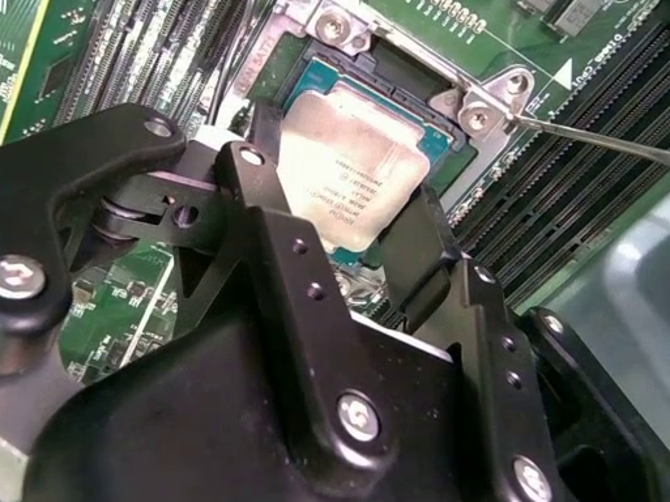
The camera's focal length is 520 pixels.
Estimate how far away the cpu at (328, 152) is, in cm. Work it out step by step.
Actual span ≈ 4.3 cm
Endpoints: (281, 123), (406, 202)
Span in pixels = sqrt((406 - 281)^2 + (202 - 123)^2) = 148 px
Depth = focal length * actual span / span in pixels = 520 * 4.3 / 148 = 15.1 cm
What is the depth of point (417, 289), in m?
0.130
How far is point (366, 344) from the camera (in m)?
0.088
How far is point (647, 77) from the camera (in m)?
0.138
